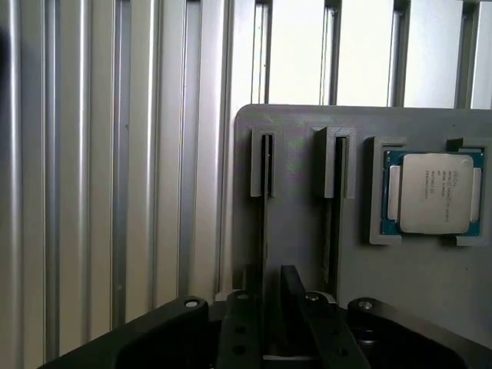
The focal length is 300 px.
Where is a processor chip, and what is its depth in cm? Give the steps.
Pixel: (436, 184)
Opposite edges: (433, 234), (438, 153)
Span in the image = √((438 − 433)² + (234 − 153)²) = 81 px
Actual span ≈ 4.3 cm
Depth = focal length × actual span / span in the image = 300 × 4.3 / 81 = 15.9 cm
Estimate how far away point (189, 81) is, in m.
0.178
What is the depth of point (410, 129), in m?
0.169
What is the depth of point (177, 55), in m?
0.177
